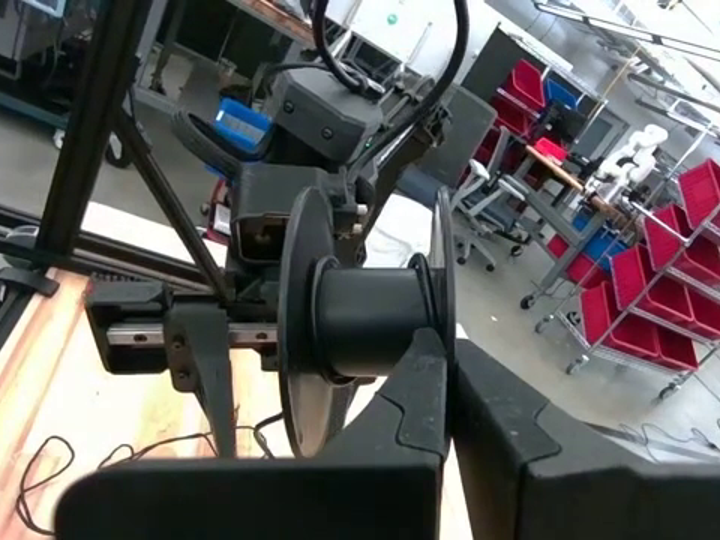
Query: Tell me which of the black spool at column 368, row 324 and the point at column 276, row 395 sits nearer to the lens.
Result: The black spool at column 368, row 324
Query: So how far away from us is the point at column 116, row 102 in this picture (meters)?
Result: About 0.553 meters
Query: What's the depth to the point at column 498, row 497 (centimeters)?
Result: About 6.7 centimeters
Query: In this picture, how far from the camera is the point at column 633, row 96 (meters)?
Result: About 4.870 meters
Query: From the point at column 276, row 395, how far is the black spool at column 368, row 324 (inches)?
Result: About 21.9 inches
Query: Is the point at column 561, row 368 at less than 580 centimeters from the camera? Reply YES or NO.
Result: YES
